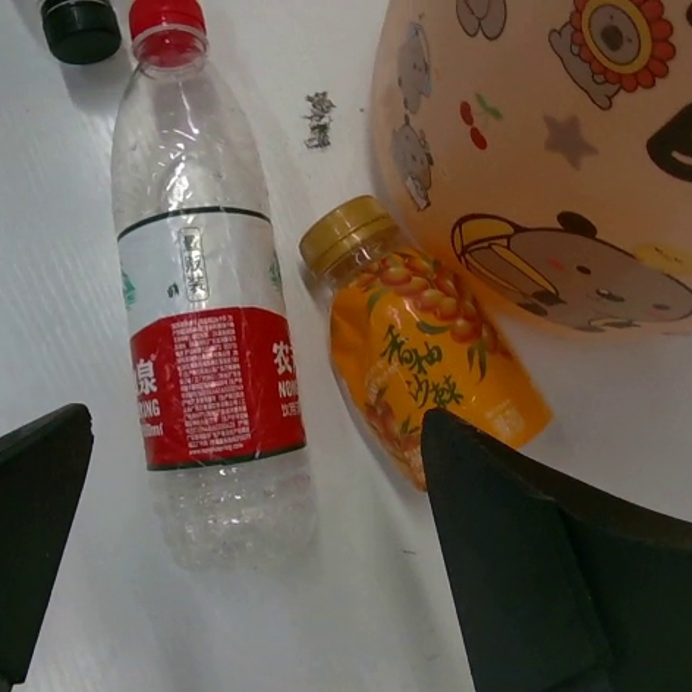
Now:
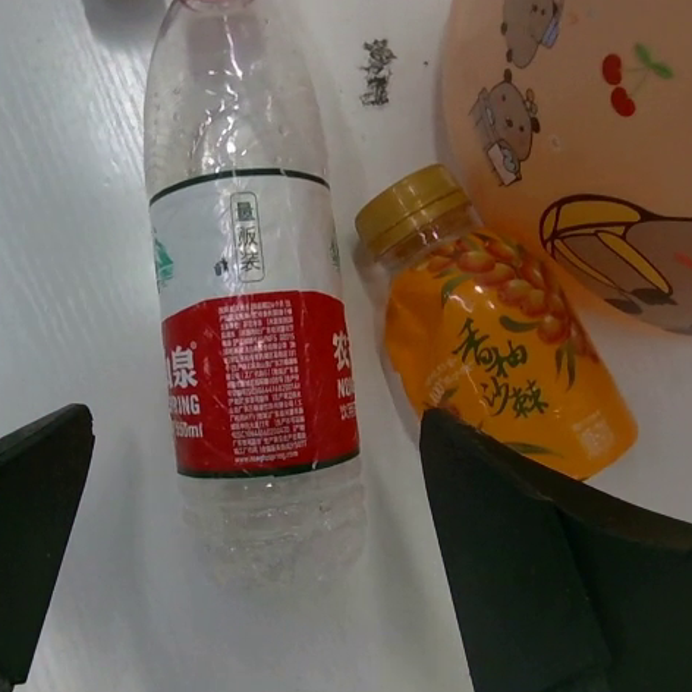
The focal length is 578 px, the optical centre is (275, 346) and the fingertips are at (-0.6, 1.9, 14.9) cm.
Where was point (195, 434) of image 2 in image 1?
[157, 433]
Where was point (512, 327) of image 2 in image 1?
[428, 330]
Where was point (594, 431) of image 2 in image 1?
[505, 417]
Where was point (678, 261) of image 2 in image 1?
[550, 265]
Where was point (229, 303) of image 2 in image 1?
[180, 320]
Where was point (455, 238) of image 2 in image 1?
[381, 257]
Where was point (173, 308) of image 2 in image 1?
[136, 327]
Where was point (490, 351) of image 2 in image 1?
[410, 352]
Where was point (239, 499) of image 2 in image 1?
[195, 486]
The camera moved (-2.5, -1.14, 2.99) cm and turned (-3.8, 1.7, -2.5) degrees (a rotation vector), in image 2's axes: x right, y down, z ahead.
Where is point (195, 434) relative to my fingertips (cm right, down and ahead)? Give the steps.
In image 1: (157, 433)
Lens distortion: small
With the camera's turn undone = (157, 433) rotated by (3.8, -1.7, 2.5) degrees = (137, 389)
Parallax in x = 137 - 195 = -58 px
Pixels from centre = 137 - 275 = -138 px
Depth = (focal length * move right - pixels from centre * move ahead) / parallax = (578 * (-2.5) - (-138) * 2.99) / (-58) = (-1445 - (-412.62)) / (-58) = -1032.38 / (-58) = 17.8 cm
Right of the camera = (x - centre x) * depth / focal length = (195 - 275) * 17.8 / 578 = -2.5 cm
Down from the camera = (y - centre y) * depth / focal length = (434 - 346) * 17.8 / 578 = 2.7 cm
Offset = (right, down, depth) - fingertips = (-2.5, 2.7, 17.8) - (-0.6, 1.9, 14.9) = (-1.9, 0.8, 2.9) cm
Between the fingers? no
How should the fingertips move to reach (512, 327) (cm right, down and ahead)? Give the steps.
In image 1: (428, 330)
Lens distortion: small
With the camera's turn undone = (428, 330) rotated by (3.8, -1.7, 2.5) degrees = (412, 298)
Parallax in x = 412 - 512 = -100 px
Pixels from centre = 412 - 275 = 137 px
Depth = (focal length * move right - pixels from centre * move ahead) / parallax = (578 * (-2.5) - 137 * 2.99) / (-100) = (-1445 - 409.63) / (-100) = -1854.63 / (-100) = 18.5 cm
Right of the camera = (x - centre x) * depth / focal length = (512 - 275) * 18.5 / 578 = 7.6 cm
Down from the camera = (y - centre y) * depth / focal length = (327 - 346) * 18.5 / 578 = -0.6 cm
Offset = (right, down, depth) - fingertips = (7.6, -0.6, 18.5) - (-0.6, 1.9, 14.9) = (8.2, -2.5, 3.6) cm
Between the fingers? no
